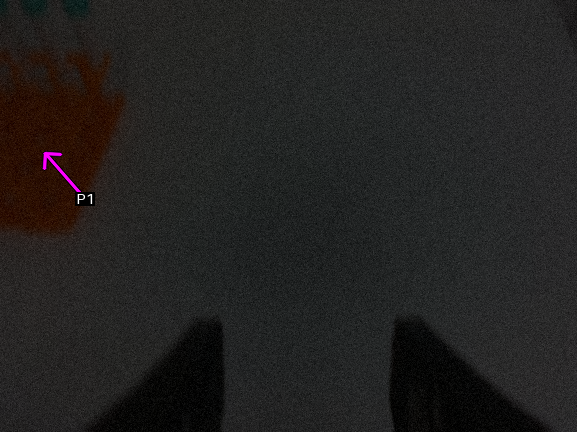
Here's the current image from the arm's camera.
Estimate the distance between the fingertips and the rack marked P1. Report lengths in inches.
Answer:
The gap is 15.0 inches.
